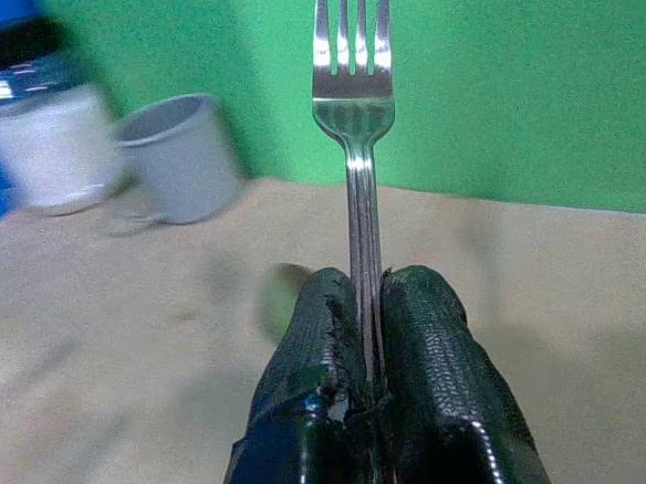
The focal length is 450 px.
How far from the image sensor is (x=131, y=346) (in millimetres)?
272

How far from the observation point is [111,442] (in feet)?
0.73

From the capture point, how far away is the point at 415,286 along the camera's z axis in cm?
8.5

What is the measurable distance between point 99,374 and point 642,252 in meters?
0.31

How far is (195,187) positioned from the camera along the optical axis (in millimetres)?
348

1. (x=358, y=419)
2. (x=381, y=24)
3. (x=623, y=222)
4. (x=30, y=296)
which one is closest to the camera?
(x=358, y=419)

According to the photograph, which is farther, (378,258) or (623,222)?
(623,222)

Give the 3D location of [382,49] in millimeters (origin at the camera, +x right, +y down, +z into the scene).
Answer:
(17, -54, 126)

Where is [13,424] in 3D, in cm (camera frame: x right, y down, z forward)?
(-16.5, 9.8, 24.4)

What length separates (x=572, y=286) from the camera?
23.6 cm

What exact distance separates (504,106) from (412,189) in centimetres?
9.2

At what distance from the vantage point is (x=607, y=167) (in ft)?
0.82

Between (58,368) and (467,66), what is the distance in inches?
11.73

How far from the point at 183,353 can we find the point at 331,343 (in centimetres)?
21.1

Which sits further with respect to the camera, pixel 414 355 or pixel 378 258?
pixel 378 258

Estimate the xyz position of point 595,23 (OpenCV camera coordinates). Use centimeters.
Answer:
(13.1, -10.5, 21.0)

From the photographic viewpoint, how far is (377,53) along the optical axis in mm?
125

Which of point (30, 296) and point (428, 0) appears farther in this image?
point (30, 296)

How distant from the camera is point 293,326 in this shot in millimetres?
78

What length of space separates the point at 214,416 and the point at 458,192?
0.21 m

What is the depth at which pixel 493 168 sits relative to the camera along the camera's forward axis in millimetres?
286

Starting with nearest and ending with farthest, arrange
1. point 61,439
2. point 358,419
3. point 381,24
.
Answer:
point 358,419 → point 381,24 → point 61,439

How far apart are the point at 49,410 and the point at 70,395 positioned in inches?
0.46
